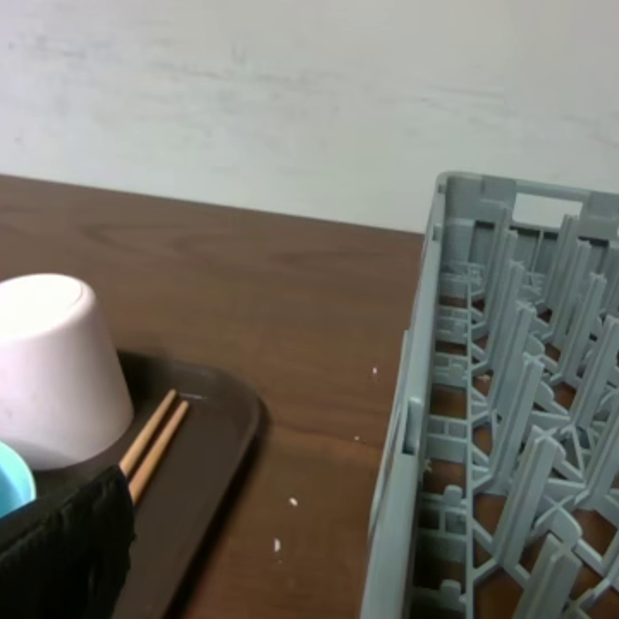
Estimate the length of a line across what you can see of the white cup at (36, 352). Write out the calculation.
Real size ≈ 10.0 cm
Edge pixels: (14, 280), (72, 463)
Apparent size = sqrt((72 - 14)^2 + (463 - 280)^2) = 192 px
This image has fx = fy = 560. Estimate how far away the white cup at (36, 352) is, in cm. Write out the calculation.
Depth = focal length * real size / apparent size = 560 * 10.0 / 192 = 29.2 cm
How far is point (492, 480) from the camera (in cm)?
30.9
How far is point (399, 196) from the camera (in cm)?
59.7
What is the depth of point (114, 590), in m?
0.09
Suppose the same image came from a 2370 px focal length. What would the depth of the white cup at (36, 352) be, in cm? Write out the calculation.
Depth = focal length * real size / apparent size = 2370 * 10.0 / 192 = 123.4 cm
